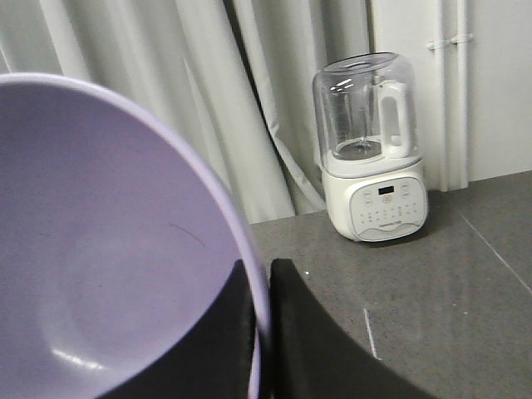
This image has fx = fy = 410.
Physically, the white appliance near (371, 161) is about 385 millimeters in length.
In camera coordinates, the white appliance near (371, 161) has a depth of 822 millimeters.
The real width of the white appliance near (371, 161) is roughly 211 millimeters.
